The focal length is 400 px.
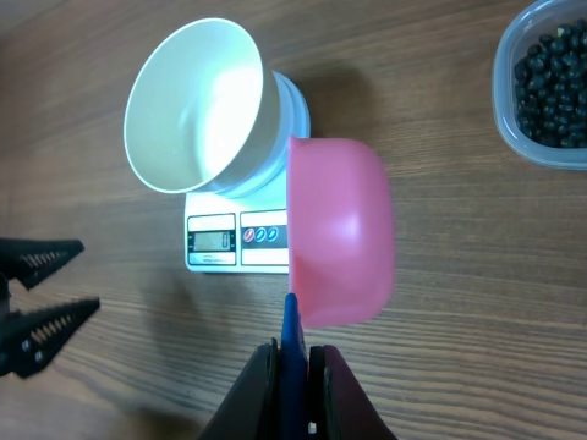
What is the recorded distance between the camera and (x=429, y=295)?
0.333m

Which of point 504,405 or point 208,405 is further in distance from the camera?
point 208,405

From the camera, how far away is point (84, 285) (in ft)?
1.835

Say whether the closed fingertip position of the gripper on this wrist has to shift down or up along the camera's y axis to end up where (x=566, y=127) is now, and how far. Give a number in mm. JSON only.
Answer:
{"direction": "up", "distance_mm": 97}

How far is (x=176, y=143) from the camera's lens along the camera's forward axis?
17.04 inches

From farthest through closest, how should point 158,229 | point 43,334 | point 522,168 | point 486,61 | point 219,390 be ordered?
point 158,229 > point 219,390 > point 43,334 > point 486,61 > point 522,168

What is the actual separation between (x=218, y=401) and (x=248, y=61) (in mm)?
355

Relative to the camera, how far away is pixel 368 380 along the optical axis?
347mm

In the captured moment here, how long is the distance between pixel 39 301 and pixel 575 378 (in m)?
0.676

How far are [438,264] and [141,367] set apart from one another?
0.371 metres

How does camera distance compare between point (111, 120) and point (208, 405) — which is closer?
point (208, 405)

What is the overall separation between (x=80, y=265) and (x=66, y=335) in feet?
0.793

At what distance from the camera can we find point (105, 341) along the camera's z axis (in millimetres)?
521

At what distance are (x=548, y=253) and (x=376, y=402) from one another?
0.610 ft

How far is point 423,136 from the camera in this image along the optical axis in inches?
14.00

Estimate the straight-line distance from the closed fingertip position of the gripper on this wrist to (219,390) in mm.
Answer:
369

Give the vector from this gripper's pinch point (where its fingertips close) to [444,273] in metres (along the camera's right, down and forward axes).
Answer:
(0.125, 0.010, 0.235)

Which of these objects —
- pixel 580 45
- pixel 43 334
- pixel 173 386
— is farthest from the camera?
pixel 173 386

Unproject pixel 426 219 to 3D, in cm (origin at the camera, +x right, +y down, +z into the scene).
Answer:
(11.6, -0.1, 34.4)

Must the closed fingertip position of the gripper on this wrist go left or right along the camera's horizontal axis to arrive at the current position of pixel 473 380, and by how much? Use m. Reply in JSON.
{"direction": "right", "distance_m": 0.140}

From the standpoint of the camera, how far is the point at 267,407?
6.9 centimetres

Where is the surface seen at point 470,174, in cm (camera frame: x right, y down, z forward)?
(14.9, -3.9, 33.1)

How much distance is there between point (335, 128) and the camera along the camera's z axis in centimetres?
40.1

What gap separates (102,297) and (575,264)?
0.535m

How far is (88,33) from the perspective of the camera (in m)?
0.656

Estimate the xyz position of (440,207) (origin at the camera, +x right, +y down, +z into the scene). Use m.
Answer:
(0.127, -0.011, 0.339)

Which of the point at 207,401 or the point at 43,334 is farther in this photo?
the point at 207,401
